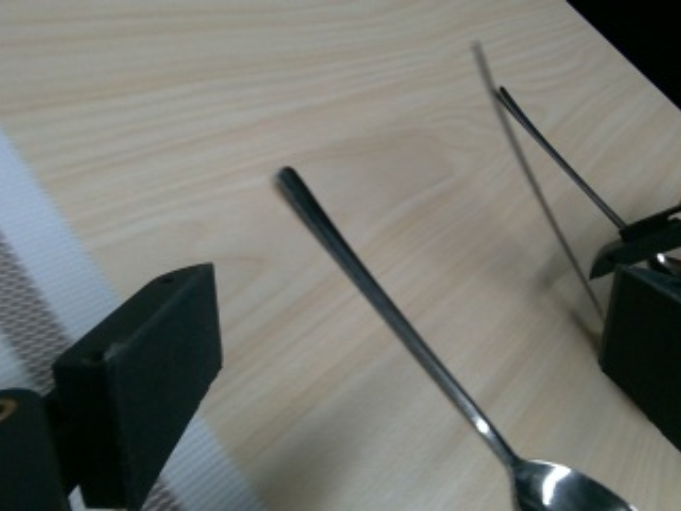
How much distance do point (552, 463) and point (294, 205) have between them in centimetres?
13.3

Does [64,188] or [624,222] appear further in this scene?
[624,222]

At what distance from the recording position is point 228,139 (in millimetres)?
181

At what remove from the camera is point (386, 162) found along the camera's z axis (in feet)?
0.69

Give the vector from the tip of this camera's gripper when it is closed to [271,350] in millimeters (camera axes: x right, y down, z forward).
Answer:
(-38, 21, 30)

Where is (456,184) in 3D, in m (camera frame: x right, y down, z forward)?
(0.057, -0.035, 0.223)

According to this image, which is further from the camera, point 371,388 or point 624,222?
point 624,222

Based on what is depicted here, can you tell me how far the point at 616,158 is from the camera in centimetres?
30.8

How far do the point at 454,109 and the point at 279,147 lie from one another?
0.389 feet

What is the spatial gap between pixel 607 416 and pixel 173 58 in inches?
9.06

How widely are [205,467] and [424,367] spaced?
7.8 centimetres

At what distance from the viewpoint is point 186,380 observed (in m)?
0.08

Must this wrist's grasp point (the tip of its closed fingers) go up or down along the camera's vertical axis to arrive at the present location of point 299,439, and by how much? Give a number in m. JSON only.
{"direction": "down", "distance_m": 0.045}

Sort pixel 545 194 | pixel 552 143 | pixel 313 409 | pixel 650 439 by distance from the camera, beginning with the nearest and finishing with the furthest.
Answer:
pixel 313 409 < pixel 650 439 < pixel 545 194 < pixel 552 143

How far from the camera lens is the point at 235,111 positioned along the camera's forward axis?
0.19 metres

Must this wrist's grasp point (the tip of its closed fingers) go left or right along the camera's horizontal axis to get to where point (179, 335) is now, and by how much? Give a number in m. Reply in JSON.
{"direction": "left", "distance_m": 0.044}

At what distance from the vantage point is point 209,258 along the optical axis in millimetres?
152

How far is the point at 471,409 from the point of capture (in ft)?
0.52

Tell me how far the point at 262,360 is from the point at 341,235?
5.9 centimetres

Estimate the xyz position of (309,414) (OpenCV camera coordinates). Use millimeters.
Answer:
(-9, 47, 137)

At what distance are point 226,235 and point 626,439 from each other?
17.6cm

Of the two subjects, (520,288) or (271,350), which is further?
(520,288)

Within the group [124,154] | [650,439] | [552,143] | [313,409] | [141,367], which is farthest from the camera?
[552,143]

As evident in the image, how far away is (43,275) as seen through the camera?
0.426 feet

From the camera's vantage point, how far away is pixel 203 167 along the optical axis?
0.17m

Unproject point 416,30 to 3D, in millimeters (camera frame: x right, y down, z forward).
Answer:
(48, -142, 288)

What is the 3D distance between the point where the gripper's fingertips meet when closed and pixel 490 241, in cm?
11.2
